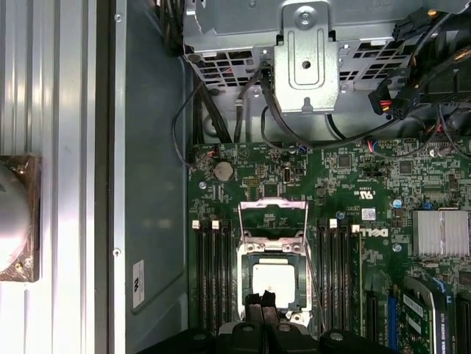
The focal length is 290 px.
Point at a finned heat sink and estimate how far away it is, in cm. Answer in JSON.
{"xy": [441, 232], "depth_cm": 27.0}
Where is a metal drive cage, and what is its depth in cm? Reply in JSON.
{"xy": [305, 62], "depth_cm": 22.2}
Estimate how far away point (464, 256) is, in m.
0.271
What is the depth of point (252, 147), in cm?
30.7
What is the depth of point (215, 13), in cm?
22.6
